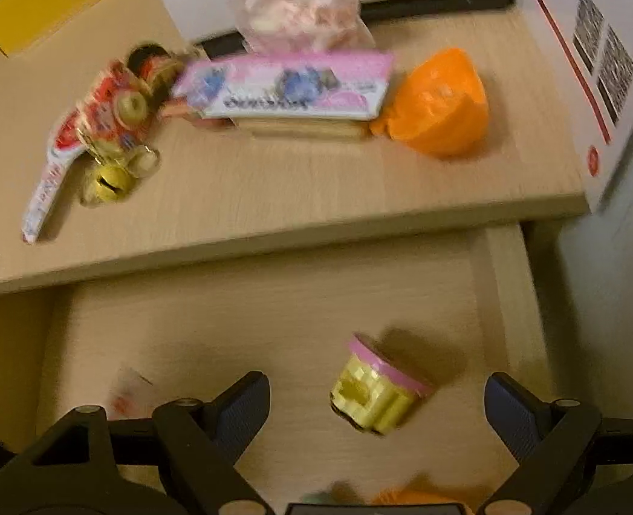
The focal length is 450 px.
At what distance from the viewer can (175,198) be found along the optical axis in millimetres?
223

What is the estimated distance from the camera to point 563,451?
0.065m

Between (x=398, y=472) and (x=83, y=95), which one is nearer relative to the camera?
(x=398, y=472)

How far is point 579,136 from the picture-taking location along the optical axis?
0.532 feet

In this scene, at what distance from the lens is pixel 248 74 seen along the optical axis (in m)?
0.210

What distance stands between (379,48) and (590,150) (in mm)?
130

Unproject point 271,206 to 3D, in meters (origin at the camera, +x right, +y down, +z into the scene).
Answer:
(-0.020, -0.023, 0.203)

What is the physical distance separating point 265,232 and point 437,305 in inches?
4.74

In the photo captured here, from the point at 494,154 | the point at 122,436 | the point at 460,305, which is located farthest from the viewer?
the point at 460,305

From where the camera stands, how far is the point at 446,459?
0.218m

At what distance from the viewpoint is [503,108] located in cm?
19.1

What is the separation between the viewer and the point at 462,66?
0.513 ft

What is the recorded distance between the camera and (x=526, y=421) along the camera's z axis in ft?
0.293

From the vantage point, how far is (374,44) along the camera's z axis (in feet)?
0.755

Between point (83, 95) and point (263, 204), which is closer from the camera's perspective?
point (263, 204)

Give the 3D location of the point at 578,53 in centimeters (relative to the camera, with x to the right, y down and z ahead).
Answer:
(10.3, -8.4, 14.6)

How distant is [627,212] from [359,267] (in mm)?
181

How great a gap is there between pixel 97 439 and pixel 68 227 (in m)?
0.208

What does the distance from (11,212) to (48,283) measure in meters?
0.084

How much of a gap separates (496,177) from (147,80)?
0.202m

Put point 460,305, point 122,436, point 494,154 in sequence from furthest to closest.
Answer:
point 460,305, point 494,154, point 122,436

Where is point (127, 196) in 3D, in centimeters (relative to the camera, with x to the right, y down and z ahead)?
(-10.7, -3.4, 23.6)

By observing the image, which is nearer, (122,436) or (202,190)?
(122,436)
